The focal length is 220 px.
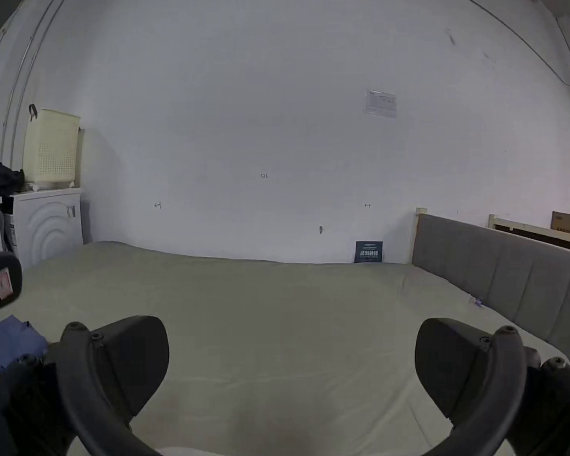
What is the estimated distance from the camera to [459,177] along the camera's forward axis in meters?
1.192

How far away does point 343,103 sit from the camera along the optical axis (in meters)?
1.110

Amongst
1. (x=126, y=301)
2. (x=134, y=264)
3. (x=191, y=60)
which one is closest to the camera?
(x=126, y=301)

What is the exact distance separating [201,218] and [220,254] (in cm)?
23.2

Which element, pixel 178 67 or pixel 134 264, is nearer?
pixel 134 264

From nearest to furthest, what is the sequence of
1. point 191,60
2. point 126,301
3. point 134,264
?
point 126,301, point 134,264, point 191,60

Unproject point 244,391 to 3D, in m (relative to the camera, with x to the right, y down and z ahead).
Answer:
(-0.086, 0.333, 0.373)

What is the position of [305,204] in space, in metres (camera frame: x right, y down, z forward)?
(0.112, -0.126, 1.206)

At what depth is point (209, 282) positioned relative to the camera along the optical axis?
86.0 centimetres

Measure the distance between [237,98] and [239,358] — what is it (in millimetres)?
1219

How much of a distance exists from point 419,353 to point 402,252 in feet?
4.471

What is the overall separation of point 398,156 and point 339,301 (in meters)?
0.934

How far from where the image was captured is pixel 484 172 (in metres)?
1.184

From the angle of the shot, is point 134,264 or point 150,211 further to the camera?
point 150,211

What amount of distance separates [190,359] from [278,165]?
0.994m

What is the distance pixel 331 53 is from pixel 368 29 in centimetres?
36.8

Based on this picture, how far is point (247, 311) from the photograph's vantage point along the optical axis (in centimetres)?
68.3

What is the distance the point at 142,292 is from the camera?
678 mm

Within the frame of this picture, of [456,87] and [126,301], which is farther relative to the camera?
[456,87]

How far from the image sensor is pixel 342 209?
1.215m

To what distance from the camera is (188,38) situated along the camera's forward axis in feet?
3.258

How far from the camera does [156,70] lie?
1031 millimetres

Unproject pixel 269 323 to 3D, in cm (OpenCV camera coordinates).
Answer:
(-4.9, 28.3, 62.5)
